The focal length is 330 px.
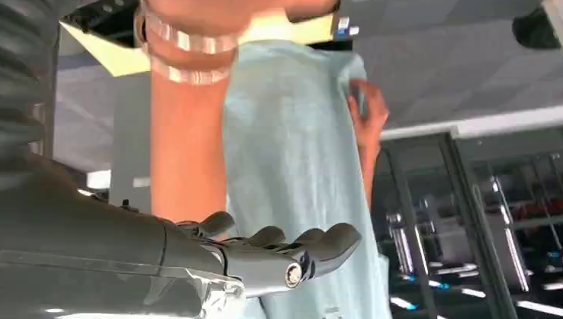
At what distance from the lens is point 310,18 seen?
1.799 feet

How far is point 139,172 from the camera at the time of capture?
3.432 ft

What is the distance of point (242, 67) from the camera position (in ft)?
1.91

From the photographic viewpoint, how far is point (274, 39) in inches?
23.46

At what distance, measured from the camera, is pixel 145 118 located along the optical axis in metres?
1.12

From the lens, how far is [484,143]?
4.09 meters

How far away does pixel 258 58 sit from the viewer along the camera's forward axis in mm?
589
